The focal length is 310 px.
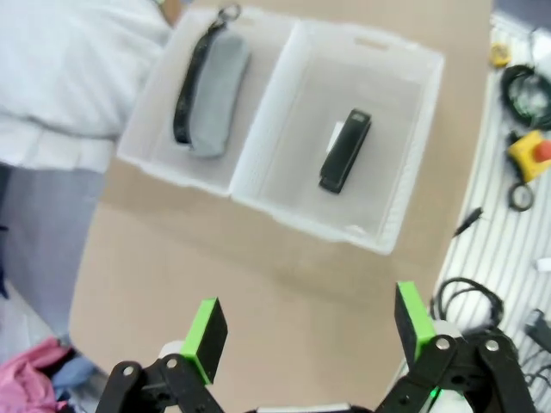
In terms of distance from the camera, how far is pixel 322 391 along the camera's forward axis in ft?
1.376

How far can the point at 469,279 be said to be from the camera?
0.499m

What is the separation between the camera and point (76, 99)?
48.7 centimetres

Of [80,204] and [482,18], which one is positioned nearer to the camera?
[482,18]

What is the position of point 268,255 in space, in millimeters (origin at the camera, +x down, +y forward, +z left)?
(66, 458, 13)

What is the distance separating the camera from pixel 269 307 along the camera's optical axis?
1.477ft

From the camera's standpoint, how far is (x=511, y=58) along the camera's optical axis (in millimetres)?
503

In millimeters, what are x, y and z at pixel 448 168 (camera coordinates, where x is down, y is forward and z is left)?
(-64, 410, -251)

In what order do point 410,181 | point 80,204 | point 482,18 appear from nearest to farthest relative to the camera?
point 410,181
point 482,18
point 80,204

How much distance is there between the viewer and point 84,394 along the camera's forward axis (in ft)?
5.129

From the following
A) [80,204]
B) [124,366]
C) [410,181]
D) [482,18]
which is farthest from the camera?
[80,204]

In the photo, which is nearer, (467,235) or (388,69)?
(388,69)

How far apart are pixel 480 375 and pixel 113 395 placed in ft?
0.396

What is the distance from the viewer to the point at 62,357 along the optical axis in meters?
1.379

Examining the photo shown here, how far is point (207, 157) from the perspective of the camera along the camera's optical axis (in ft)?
1.613

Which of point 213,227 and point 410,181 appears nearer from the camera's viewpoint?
point 410,181

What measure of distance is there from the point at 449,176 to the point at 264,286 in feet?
1.050

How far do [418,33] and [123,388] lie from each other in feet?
1.916

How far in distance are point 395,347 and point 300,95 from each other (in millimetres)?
408

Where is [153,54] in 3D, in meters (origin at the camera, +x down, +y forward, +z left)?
(-0.343, 0.586, 0.269)

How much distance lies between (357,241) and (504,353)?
0.944ft

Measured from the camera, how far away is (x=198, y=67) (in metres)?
0.406

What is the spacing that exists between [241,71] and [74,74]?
0.313m
